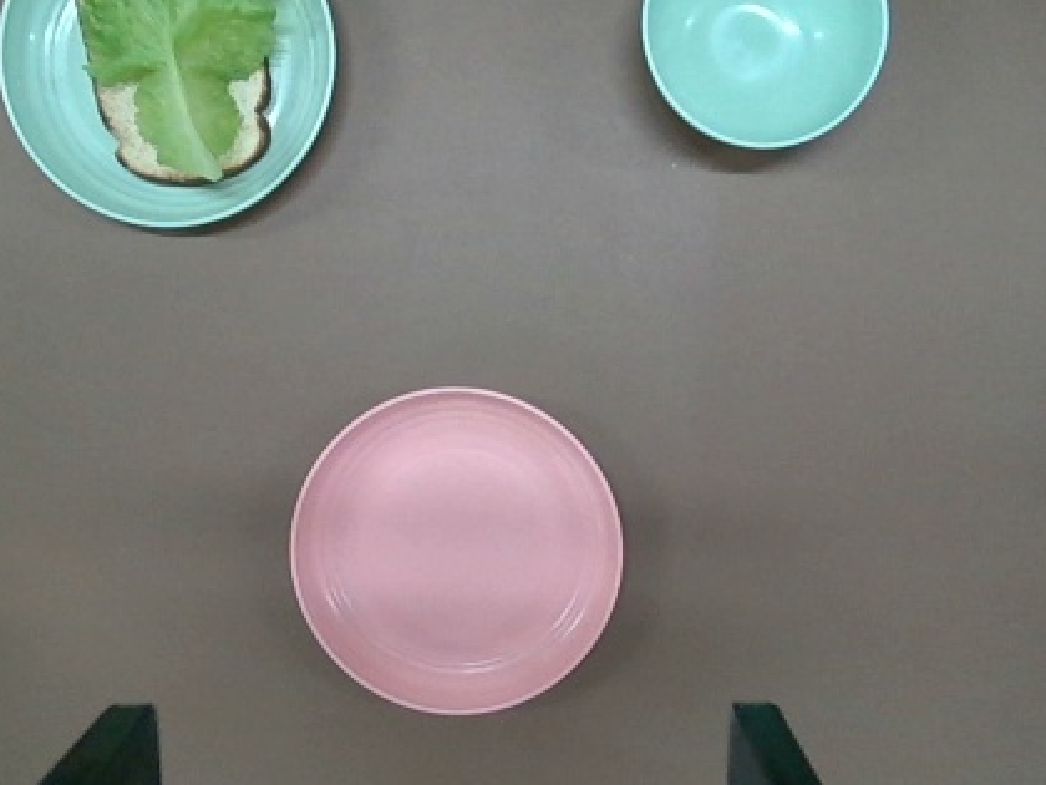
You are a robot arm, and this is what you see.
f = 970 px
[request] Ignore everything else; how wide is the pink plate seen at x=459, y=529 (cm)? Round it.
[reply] Looks like 20 centimeters.
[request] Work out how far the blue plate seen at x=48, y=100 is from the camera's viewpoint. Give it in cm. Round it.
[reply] It's roughly 57 centimeters from the lens.
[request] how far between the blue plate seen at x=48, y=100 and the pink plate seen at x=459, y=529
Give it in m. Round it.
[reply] I'd say 0.36 meters.
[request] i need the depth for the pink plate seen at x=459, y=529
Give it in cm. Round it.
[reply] Close to 59 centimeters.
